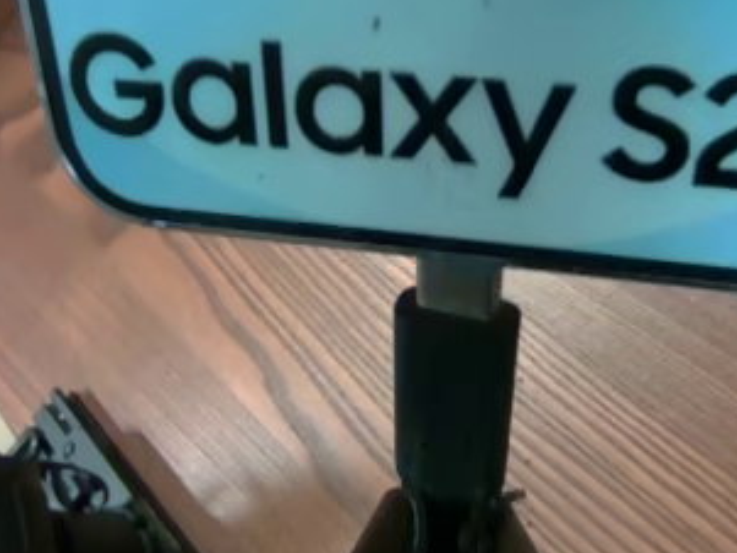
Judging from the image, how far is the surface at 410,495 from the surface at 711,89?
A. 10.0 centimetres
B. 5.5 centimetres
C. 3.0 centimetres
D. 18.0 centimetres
B
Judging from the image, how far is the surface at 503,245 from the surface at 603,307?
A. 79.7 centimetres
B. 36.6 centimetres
B
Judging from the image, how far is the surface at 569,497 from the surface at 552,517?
1.3 centimetres
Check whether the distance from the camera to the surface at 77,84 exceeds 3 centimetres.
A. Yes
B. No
A
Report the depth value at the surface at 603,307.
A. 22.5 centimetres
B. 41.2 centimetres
B
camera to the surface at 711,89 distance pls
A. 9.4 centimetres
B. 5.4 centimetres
B
